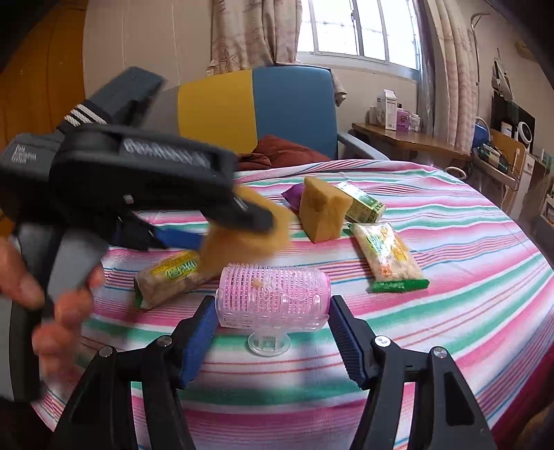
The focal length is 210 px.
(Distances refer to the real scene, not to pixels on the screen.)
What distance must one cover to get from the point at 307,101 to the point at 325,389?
3.314 feet

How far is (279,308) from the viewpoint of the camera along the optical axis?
4.28 inches

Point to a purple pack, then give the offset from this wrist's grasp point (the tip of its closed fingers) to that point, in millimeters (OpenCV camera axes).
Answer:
(294, 194), offset (31, -104, 167)

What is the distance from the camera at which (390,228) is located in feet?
0.718

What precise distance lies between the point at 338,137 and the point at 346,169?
570mm

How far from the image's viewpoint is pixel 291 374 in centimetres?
12.2

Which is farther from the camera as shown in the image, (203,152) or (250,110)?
(250,110)

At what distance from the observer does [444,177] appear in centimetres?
38.9

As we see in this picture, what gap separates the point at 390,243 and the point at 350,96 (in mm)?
1229

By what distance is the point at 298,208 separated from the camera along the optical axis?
0.288 m

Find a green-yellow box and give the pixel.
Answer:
[360, 203]

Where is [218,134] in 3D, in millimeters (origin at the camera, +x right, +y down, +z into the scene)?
(-242, -490, 859)

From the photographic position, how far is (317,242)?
9.40 inches

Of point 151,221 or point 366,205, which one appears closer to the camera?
point 366,205

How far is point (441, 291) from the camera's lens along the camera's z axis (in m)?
0.157

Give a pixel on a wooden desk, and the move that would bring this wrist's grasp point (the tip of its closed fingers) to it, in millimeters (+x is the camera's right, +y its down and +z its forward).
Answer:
[398,138], offset (522, -462, 561)

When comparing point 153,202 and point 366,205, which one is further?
point 366,205

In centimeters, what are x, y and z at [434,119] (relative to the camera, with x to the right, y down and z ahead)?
(107.7, -81.0, 92.5)

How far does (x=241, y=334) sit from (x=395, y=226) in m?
0.234

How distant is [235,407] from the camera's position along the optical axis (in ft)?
0.339

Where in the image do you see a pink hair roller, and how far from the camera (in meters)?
[274,298], 0.110 meters
